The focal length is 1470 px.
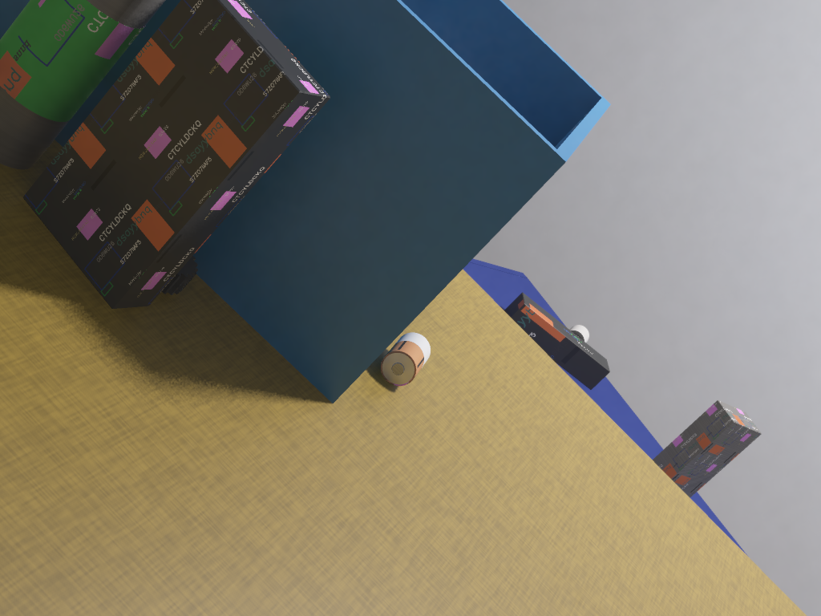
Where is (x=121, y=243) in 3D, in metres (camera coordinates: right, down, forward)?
(-0.165, -0.037, 0.839)

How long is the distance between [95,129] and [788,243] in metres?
2.976

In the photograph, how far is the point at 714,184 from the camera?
3727 mm

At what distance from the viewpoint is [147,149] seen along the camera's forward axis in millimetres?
829

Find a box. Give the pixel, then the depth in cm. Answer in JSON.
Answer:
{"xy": [174, 147], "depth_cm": 82.2}

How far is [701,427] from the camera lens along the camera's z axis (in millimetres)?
2012

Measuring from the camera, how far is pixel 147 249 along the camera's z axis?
2.730 feet

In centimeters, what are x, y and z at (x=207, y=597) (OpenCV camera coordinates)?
(-9.7, 13.8, 70.6)

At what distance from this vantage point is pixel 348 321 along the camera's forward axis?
941 millimetres

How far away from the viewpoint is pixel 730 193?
12.148 ft

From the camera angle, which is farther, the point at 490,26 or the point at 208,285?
the point at 490,26

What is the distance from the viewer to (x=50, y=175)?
2.813 feet

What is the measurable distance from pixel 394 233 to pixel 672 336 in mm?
2904

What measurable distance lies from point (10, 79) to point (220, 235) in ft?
0.548

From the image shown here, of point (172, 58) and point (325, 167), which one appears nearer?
point (172, 58)

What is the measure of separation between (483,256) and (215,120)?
327.7cm

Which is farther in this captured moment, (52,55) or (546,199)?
(546,199)

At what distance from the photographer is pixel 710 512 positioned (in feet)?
7.184
